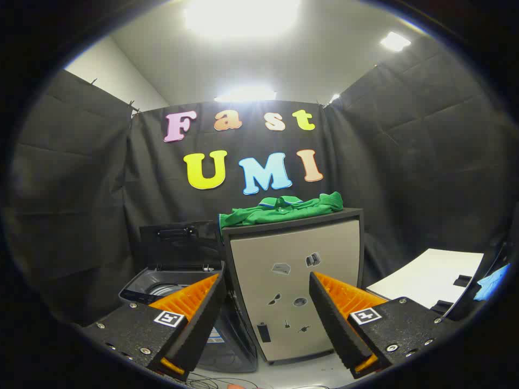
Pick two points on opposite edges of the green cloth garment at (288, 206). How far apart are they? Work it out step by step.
Actual span ≈ 37.4 cm
Edges: (219, 217), (341, 199)
Span in pixels = sqrt((341 - 219)^2 + (217 - 199)^2) = 123 px
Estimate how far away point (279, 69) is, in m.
1.696
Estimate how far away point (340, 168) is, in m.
1.373
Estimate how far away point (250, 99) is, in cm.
138.7
